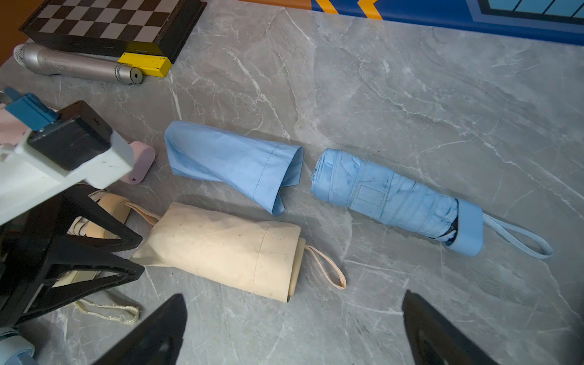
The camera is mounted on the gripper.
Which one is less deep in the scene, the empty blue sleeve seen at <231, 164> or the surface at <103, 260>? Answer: The nearer one is the surface at <103, 260>.
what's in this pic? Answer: A wrist or gripper camera view of a grey marbled surface with a folded blue umbrella, a light blue fabric sleeve, a cream fabric sleeve and a checkered board in the corner.
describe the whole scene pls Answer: A grey marble-look surface holds a blue compact umbrella with a wrist loop, a loose light blue fabric sleeve and a cream fabric sleeve with a cord loop. A black and white gripper-like device reaches in from the left, and dark fingertips show at the bottom edge. A checkered board, a grey cylindrical tool and a small yellow object sit at the top left, with part of a blue and yellow item along the top right.
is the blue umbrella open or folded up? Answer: folded up
